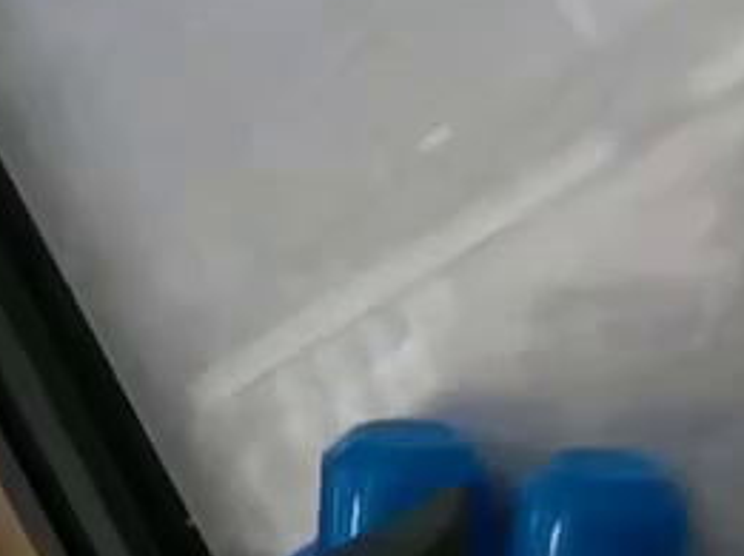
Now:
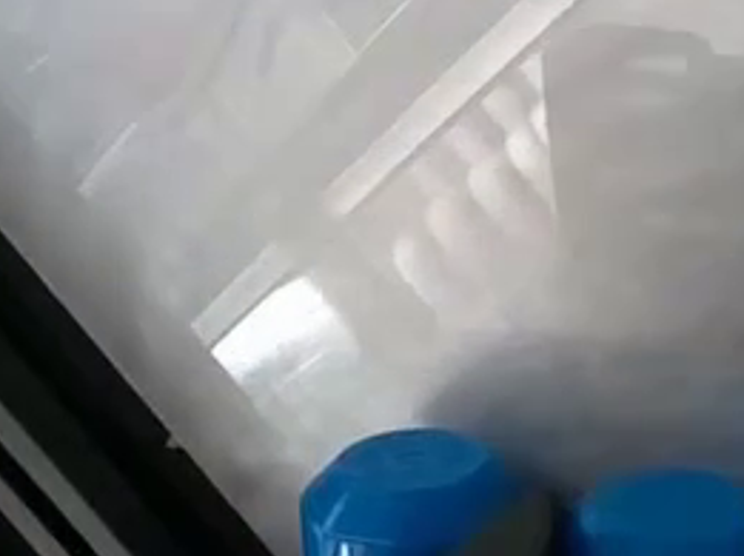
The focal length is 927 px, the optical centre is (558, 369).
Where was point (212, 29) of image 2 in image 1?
[348, 273]
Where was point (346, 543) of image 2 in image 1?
moved
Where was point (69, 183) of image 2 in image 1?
[200, 353]
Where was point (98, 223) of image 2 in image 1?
[213, 383]
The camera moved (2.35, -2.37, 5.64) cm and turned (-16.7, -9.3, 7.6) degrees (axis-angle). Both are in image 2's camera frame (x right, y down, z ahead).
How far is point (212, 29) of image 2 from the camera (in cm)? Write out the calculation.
In image 1: (348, 273)
Lens distortion: small
Corrected for the turn = (348, 273) rotated by (16.7, 9.3, -7.6) degrees = (463, 10)
Shift in x = 463 - 212 = 251 px
Pixels from centre = 463 - 558 = -95 px
Depth = (focal length * move right - pixels from centre * move ahead) / shift = (927 * 2.35 - (-95) * 5.64) / 251 = (2178.45 - (-535.8)) / 251 = 2714.25 / 251 = 10.8 cm
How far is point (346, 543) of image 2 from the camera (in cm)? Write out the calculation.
In image 1: it moved, so can't triangulate
Depth by eye ~ 9.8 cm
